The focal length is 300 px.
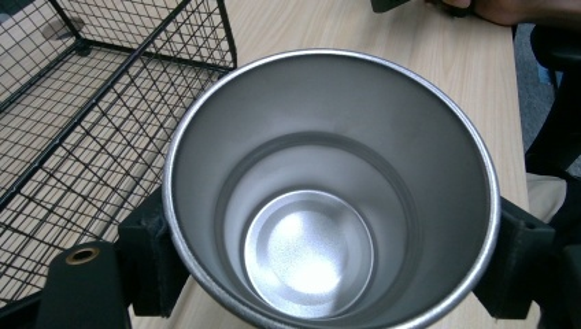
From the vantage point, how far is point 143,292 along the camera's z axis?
6.9cm

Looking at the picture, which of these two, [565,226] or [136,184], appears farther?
[565,226]

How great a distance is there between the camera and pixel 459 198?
0.071 metres

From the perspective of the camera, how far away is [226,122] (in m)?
0.082

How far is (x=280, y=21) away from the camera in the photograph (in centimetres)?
36.3

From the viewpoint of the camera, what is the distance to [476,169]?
0.219 feet

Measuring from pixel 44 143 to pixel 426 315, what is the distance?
1.094 ft

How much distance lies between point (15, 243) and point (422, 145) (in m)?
0.284

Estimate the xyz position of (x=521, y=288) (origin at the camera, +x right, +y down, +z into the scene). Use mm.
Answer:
(52, 28, 66)

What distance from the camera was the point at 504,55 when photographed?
31.3 centimetres

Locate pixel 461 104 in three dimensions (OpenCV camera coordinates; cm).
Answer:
(16.0, -5.6, 27.8)

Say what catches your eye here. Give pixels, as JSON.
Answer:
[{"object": "cup", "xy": [329, 191]}]

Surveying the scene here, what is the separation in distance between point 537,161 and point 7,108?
2.158ft

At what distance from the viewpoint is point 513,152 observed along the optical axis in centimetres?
24.8

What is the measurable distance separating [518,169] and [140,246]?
0.279 meters

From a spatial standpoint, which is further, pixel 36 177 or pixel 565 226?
pixel 565 226

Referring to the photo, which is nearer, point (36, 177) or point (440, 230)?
point (440, 230)

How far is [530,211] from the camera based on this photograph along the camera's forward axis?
314 millimetres
